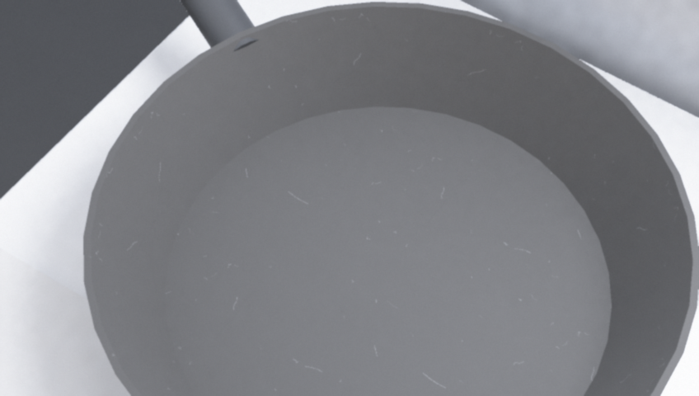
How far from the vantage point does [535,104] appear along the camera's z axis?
56.2 centimetres

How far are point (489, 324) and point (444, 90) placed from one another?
11.7 centimetres

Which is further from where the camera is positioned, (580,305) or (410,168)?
(410,168)

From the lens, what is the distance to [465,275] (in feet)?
1.748

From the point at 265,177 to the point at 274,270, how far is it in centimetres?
4.8

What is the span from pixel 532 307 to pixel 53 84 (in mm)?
1152

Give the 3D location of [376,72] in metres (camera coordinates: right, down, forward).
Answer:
(0.012, -0.057, 0.577)

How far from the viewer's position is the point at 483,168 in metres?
0.565

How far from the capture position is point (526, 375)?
0.507 m

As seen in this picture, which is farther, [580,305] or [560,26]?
[560,26]

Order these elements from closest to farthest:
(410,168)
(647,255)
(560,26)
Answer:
(647,255) < (410,168) < (560,26)

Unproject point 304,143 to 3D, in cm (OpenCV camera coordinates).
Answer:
(-2.0, -2.5, 57.2)

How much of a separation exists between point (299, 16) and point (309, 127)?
51 mm

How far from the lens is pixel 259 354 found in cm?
51.1

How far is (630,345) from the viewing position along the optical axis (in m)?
0.498

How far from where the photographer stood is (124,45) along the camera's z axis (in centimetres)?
160.9

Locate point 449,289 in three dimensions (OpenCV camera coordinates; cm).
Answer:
(4.2, 3.8, 52.9)

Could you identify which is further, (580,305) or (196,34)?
(196,34)

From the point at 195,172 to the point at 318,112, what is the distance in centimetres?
6.6

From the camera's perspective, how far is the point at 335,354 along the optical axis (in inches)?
20.14

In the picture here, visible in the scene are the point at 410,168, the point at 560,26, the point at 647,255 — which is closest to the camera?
the point at 647,255

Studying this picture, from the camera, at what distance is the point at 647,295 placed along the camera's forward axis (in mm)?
506

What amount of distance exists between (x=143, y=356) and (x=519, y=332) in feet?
0.498
